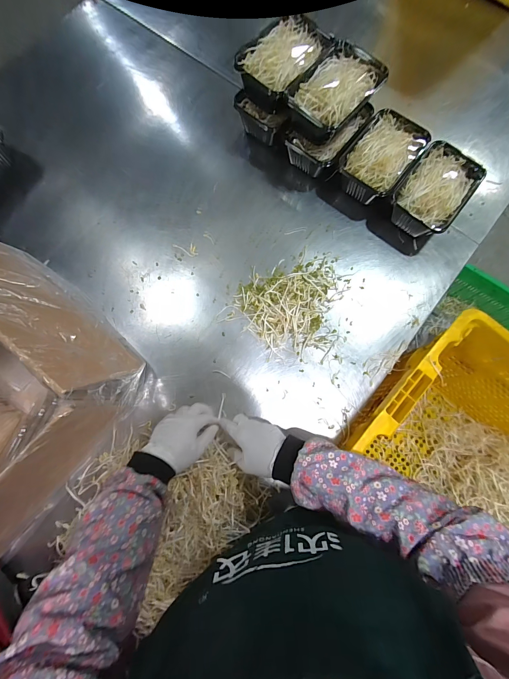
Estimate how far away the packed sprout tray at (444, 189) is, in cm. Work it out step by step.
Endpoints: (462, 152), (403, 231)
Real size ~ 19.8 cm
Size in the image = sqrt((462 - 403)**2 + (231 - 152)**2) = 99 px
Focal length ~ 300 px
Distance from the camera = focal length * real size / size in the image = 300 * 19.8 / 99 = 60.0 cm
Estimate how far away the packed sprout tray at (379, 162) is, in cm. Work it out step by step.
Endpoints: (409, 120), (349, 196)
Real size ~ 19.9 cm
Size in the image = sqrt((409 - 349)**2 + (196 - 120)**2) = 97 px
Distance from the camera = focal length * real size / size in the image = 300 * 19.9 / 97 = 61.5 cm
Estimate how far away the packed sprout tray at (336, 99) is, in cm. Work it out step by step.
Endpoints: (369, 54), (297, 132)
Real size ~ 19.8 cm
Size in the image = sqrt((369 - 297)**2 + (132 - 54)**2) = 106 px
Distance from the camera = focal length * real size / size in the image = 300 * 19.8 / 106 = 56.0 cm
